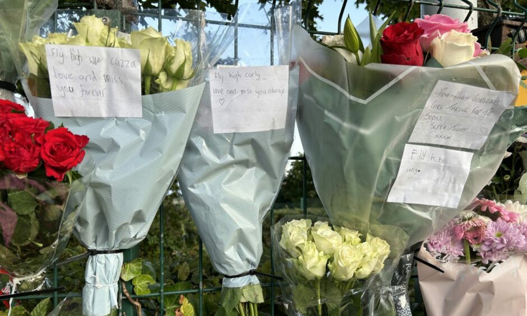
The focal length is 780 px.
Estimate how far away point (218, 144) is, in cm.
118.8
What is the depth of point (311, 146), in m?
1.260
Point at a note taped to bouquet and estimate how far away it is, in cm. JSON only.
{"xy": [459, 115], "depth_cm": 121.1}
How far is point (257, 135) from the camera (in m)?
1.202
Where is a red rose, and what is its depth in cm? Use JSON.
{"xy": [61, 151], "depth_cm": 101.0}
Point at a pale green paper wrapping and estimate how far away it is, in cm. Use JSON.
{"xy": [235, 187], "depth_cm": 119.3}
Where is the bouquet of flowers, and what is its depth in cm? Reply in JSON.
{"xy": [101, 34], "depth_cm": 111.9}
